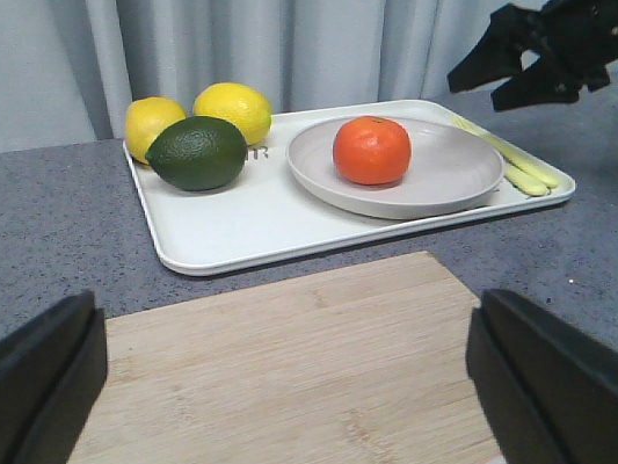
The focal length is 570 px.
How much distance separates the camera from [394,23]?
710 millimetres

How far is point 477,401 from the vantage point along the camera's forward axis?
295 mm

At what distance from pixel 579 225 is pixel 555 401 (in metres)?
0.444

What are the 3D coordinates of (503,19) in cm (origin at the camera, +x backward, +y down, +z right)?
(-44.2, -16.6, 15.1)

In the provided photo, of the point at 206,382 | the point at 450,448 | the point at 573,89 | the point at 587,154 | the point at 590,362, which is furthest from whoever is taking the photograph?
the point at 587,154

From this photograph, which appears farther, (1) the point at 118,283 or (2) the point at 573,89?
(2) the point at 573,89

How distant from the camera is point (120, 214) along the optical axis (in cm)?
47.1

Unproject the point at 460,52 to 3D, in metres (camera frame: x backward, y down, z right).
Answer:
(-0.769, -0.243, 0.206)

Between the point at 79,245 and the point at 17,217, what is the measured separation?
0.245ft

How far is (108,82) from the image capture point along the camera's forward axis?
1.918 ft

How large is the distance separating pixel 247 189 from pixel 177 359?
0.224m

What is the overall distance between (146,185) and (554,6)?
0.377m

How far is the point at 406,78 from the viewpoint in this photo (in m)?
0.734

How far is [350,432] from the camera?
0.918ft

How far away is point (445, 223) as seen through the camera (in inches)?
18.21

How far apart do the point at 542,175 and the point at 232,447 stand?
39.6cm

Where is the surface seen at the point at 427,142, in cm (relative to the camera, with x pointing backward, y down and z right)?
(-60.6, -9.6, 12.6)

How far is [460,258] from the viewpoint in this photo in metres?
0.436

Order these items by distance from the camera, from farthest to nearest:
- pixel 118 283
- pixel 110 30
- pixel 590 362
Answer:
pixel 110 30 → pixel 118 283 → pixel 590 362

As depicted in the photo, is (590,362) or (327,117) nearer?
(590,362)

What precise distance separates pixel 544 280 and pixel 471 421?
0.165 m

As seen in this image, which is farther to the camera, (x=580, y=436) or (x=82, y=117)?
(x=82, y=117)

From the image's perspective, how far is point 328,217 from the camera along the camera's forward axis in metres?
0.474
